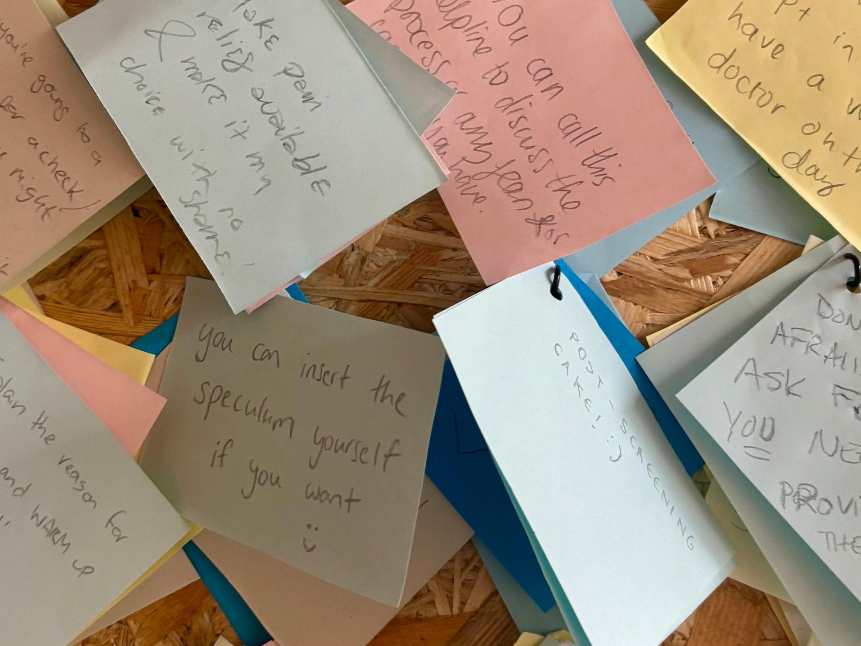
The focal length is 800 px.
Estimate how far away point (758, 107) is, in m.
0.273
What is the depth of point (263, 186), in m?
0.265
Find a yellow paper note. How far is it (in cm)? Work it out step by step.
Location: (91, 341)
Endpoints: (5, 293), (148, 372)
Size in pixels = √((148 − 5)² + (372 − 293)²) = 163 px
Physical size ≈ 6.2 cm
Distance from the camera = focal length × physical size / size in pixels = 800 × 6.2 / 163 = 30.4 cm
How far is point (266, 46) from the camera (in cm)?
26.5
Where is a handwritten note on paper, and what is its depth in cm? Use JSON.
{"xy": [252, 112], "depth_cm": 26.5}
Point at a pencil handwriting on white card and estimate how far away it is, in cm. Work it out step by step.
Location: (299, 434)
Endpoints: (179, 321), (411, 539)
Size in pixels = √((411 − 179)² + (539 − 321)²) = 318 px
Physical size ≈ 11.8 cm
Distance from the camera = focal length × physical size / size in pixels = 800 × 11.8 / 318 = 29.7 cm
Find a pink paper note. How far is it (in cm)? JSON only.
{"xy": [92, 379], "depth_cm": 30.0}
